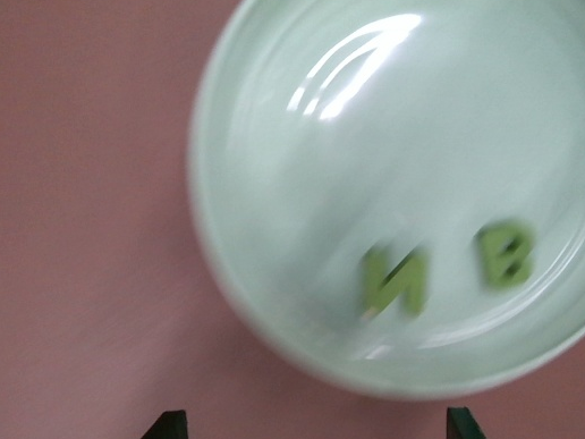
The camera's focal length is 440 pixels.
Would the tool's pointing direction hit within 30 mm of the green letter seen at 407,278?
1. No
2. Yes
1
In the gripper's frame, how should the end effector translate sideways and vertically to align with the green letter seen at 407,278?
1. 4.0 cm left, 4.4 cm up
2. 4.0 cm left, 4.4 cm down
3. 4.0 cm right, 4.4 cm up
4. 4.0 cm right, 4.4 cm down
3
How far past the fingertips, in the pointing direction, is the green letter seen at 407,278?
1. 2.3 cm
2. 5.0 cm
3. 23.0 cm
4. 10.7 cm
2
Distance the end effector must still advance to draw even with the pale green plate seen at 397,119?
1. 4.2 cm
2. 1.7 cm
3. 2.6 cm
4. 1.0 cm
1
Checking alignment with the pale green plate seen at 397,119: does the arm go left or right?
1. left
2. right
2
